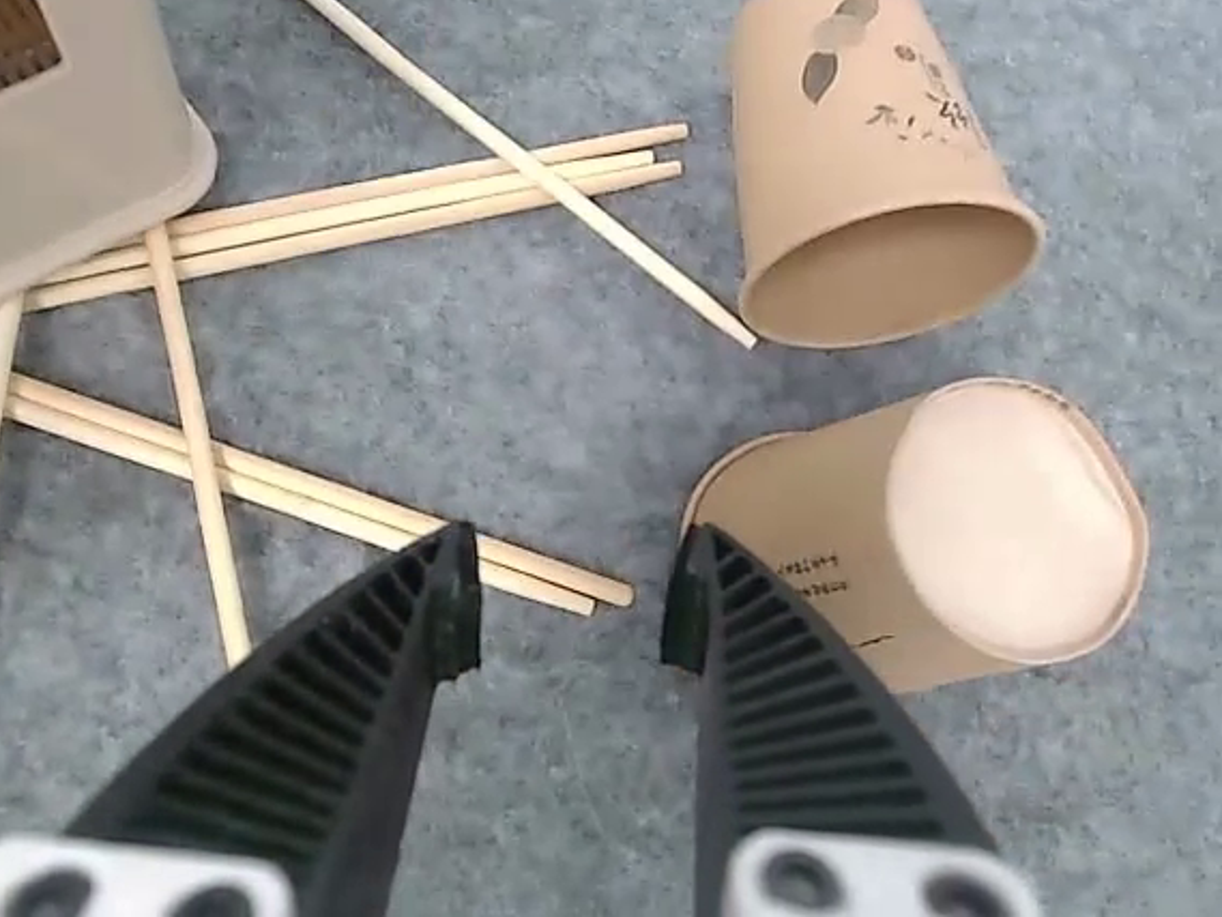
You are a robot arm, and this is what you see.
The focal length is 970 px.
how long the brown paper cup @ (849, 267) is, in inches? Answer: 4
From the camera's point of view, is the beige basket @ (24, 127) or the brown paper cup @ (849, 267) farther away? Answer: brown paper cup
